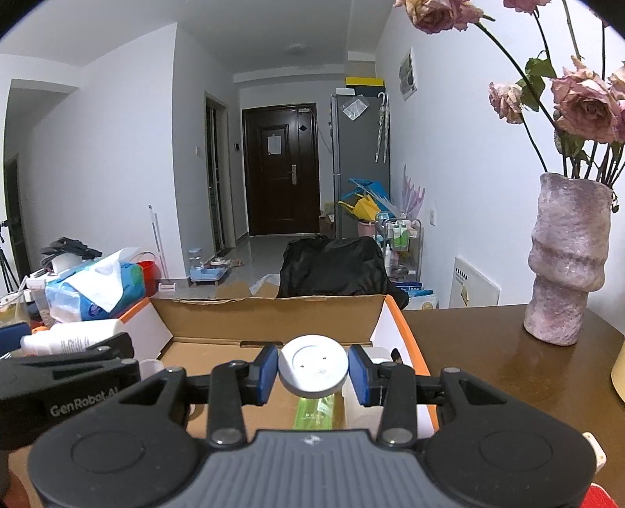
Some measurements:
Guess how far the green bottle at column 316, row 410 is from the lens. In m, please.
0.23 m.
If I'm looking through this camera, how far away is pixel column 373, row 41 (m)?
2.39 m.
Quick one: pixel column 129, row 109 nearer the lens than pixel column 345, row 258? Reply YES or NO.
NO.
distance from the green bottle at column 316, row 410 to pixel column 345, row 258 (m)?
1.22 m.
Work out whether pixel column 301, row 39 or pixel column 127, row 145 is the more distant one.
Pixel column 301, row 39.
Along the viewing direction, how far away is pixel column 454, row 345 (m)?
0.36 m.
